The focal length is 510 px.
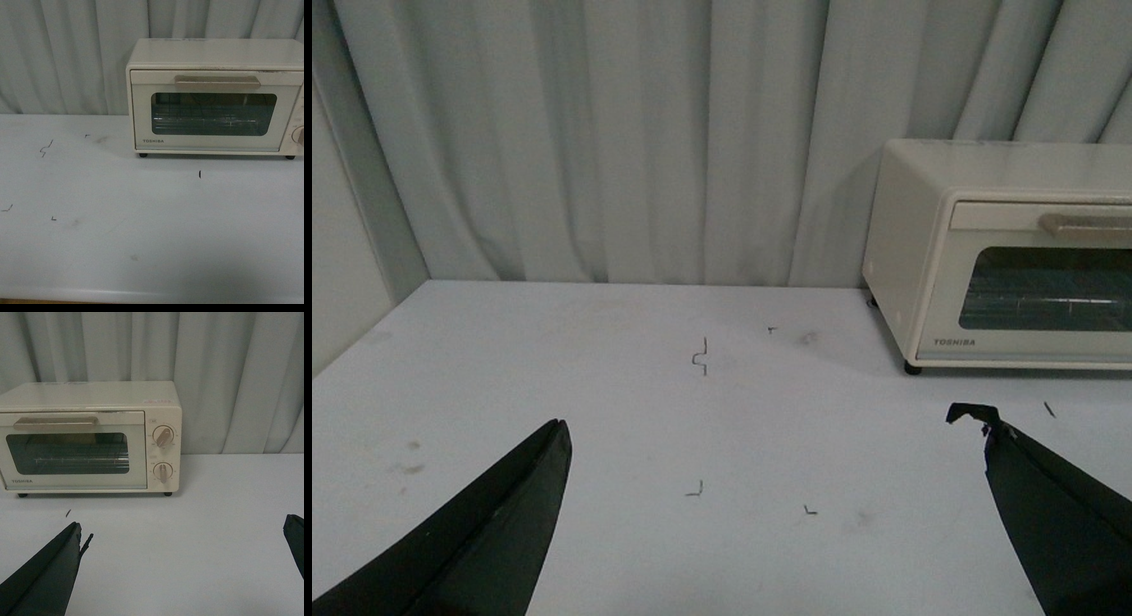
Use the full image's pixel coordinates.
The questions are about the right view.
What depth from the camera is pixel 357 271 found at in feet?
1.89

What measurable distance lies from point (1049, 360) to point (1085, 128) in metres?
0.27

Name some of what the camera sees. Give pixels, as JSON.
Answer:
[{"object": "oven", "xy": [1004, 251]}]

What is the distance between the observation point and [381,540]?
363mm

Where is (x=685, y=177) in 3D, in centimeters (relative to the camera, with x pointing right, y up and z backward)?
(-4.3, 16.6, -61.6)

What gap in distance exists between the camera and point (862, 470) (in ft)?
1.40

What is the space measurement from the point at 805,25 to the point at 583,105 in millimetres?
255

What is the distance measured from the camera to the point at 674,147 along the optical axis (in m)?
0.59

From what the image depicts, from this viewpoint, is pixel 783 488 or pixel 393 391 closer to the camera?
pixel 783 488

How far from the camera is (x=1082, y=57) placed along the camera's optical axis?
0.53 m

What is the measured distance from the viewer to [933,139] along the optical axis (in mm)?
586

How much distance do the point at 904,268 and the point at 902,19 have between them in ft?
0.83

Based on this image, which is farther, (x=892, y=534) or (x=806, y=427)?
(x=806, y=427)

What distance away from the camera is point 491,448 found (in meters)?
0.44

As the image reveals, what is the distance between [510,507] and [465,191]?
0.65 m

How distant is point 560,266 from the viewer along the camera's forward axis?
684mm

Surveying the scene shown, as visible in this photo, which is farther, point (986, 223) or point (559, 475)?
point (986, 223)

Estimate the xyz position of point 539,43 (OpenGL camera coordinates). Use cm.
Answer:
(-19.3, 28.8, -53.7)
